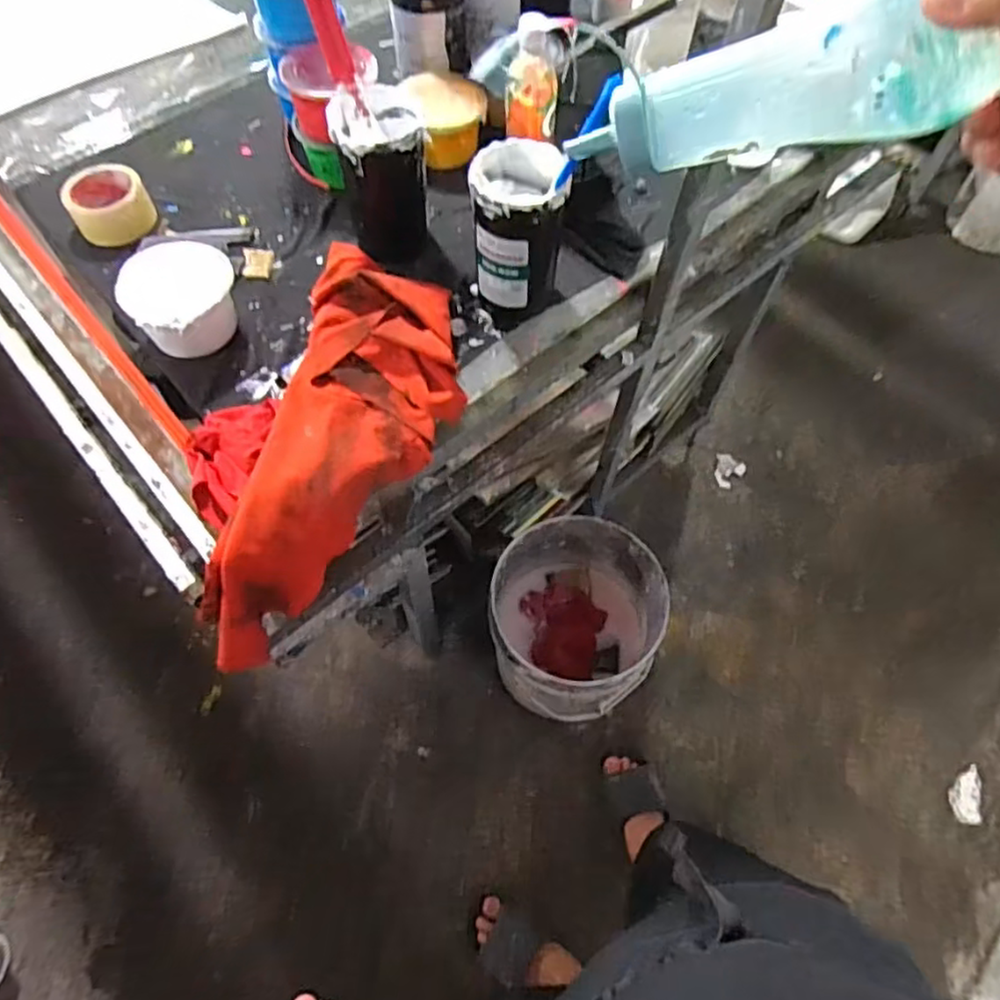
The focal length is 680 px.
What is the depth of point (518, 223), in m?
0.722
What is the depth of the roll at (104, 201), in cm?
91.6
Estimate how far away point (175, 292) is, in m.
0.739
